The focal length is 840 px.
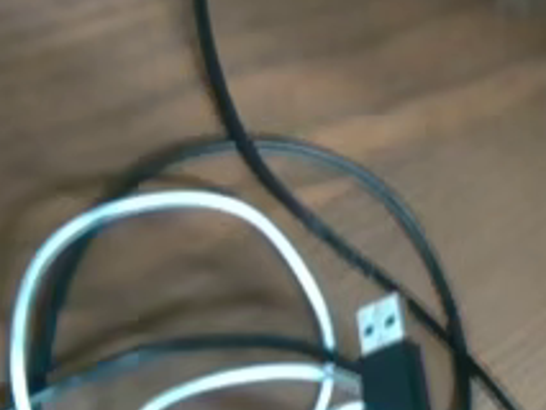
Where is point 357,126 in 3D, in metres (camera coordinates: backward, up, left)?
(-0.313, 0.029, -0.032)

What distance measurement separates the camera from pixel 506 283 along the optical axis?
317 millimetres

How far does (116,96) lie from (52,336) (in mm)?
79

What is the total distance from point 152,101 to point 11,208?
2.19 inches

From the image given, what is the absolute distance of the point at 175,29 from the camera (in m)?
0.300

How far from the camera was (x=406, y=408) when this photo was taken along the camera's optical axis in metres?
0.184

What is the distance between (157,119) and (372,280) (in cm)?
9.0

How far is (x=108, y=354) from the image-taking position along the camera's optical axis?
264mm

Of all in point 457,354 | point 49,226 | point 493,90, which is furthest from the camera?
point 493,90

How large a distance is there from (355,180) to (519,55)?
10.4 centimetres

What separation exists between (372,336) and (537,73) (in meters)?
0.199

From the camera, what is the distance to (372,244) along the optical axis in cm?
30.3

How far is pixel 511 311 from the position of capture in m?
0.315

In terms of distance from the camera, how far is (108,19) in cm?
29.3

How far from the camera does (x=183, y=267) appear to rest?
0.279 metres

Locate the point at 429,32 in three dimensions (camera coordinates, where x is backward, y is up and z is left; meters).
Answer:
(-0.337, 0.070, -0.063)

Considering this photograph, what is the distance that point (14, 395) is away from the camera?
252mm

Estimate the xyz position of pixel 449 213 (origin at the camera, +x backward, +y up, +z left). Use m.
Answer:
(-0.317, -0.003, -0.068)

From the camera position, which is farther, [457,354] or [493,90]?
[493,90]

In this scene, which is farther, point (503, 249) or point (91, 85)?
point (503, 249)

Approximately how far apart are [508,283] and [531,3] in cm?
13.0

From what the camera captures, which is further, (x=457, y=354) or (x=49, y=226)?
(x=457, y=354)

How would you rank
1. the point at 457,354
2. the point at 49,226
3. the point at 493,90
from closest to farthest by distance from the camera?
the point at 49,226 < the point at 457,354 < the point at 493,90
